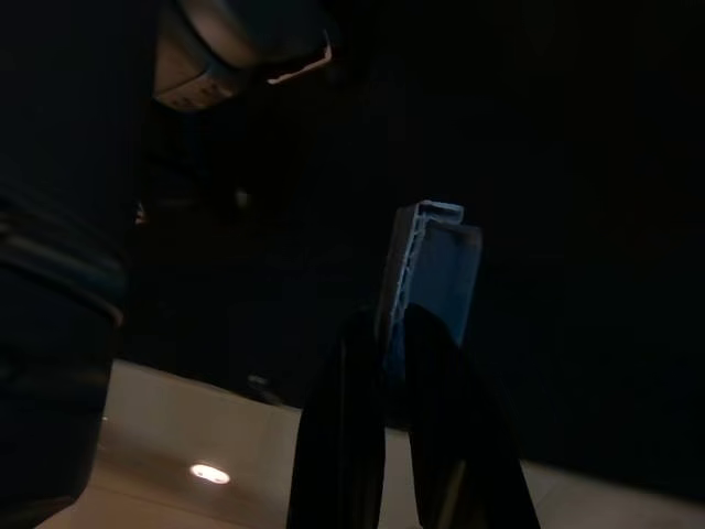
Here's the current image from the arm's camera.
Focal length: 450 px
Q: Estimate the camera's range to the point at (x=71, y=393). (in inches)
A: around 6.3 in
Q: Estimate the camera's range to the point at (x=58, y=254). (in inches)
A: around 6.2 in
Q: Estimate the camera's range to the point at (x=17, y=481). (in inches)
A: around 5.4 in
